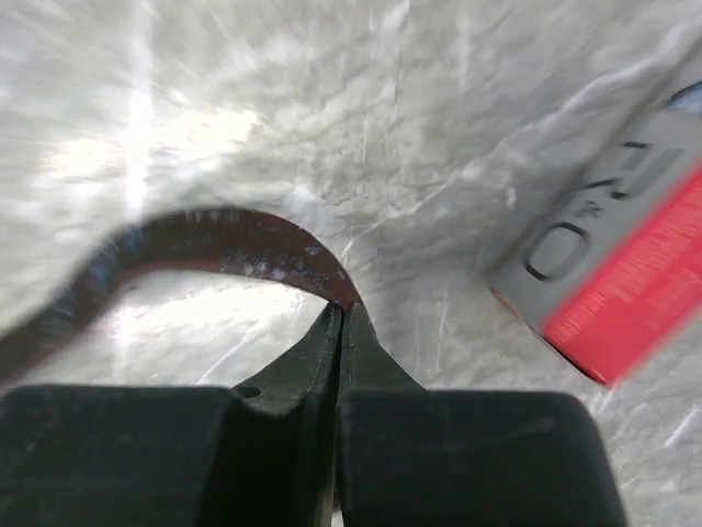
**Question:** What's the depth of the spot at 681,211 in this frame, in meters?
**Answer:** 0.133 m.

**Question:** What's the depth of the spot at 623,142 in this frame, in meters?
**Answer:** 0.164 m.

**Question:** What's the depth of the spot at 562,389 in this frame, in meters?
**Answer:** 0.207 m.

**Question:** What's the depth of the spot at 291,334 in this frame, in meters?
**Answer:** 0.199 m.

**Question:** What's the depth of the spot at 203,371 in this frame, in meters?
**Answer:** 0.204 m.

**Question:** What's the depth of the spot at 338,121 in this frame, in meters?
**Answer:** 0.172 m.

